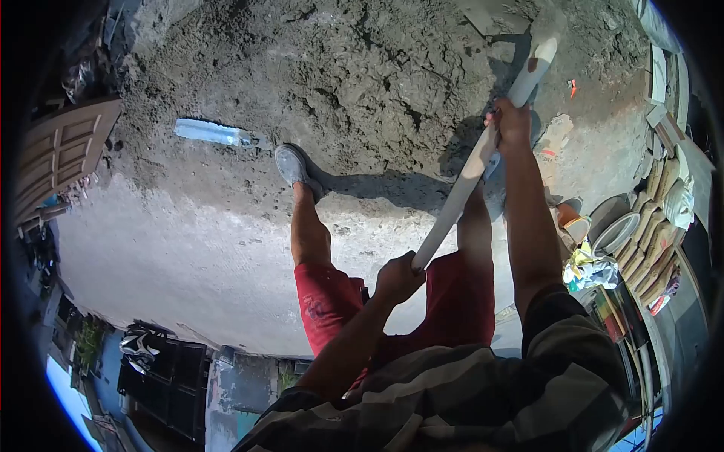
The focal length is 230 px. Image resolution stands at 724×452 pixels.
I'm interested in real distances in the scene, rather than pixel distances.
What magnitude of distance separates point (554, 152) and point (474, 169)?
0.957m

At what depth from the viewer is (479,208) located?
0.832 meters

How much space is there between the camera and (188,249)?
3.907ft

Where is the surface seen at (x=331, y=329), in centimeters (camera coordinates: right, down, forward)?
(-9.1, 24.1, 48.8)

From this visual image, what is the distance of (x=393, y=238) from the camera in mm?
1220

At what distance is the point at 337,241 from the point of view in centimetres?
120.2

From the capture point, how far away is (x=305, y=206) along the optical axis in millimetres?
793

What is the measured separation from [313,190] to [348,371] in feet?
2.248

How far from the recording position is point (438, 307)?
575 mm

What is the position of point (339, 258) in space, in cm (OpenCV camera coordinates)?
(-18.1, 19.6, 130.0)

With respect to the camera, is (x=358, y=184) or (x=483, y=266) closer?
(x=483, y=266)

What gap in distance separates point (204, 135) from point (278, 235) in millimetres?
632

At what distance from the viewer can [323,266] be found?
1.940ft

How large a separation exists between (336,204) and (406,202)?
1.044 feet

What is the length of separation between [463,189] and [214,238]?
131.6 cm

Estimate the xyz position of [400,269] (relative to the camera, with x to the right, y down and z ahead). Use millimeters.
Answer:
(60, 92, 462)

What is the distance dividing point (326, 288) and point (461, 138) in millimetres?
686

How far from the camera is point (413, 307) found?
1734 millimetres

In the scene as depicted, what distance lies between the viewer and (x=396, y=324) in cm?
166.9
